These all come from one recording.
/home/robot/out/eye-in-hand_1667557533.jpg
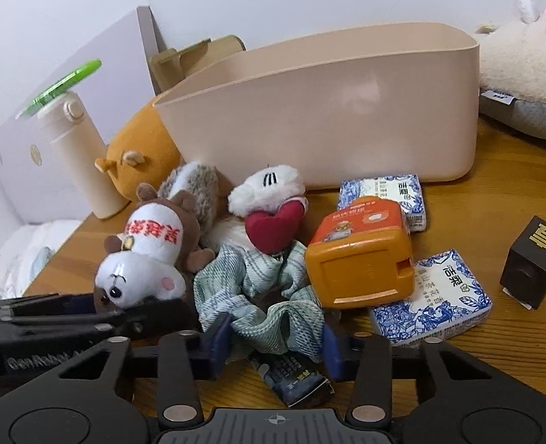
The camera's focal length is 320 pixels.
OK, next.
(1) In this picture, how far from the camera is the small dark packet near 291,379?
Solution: 13.6 cm
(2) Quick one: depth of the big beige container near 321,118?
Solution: 22.2 cm
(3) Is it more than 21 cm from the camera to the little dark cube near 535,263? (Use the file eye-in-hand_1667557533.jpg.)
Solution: no
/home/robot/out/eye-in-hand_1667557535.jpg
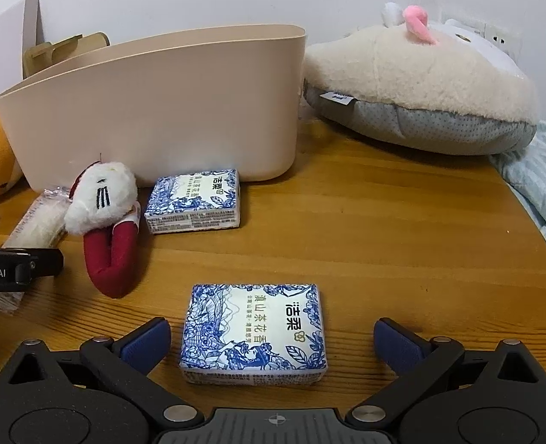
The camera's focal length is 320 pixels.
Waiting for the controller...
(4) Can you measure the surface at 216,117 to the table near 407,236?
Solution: 15.5 cm
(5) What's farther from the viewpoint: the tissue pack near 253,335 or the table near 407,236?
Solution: the table
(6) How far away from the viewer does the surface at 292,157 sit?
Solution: 25.6 cm
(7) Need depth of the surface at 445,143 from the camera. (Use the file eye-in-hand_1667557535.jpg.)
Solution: 25.4 cm
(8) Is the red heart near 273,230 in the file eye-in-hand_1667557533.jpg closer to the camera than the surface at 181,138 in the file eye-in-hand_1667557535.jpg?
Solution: yes
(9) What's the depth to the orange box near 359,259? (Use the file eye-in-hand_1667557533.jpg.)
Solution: 14.4 cm
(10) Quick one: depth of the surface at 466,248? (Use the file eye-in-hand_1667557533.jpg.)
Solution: 18.7 cm
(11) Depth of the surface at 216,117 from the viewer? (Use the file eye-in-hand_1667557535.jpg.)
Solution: 21.0 cm
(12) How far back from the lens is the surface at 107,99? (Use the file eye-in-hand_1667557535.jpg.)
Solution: 19.3 cm
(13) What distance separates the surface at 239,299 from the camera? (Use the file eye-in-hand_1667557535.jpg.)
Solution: 14.7 cm
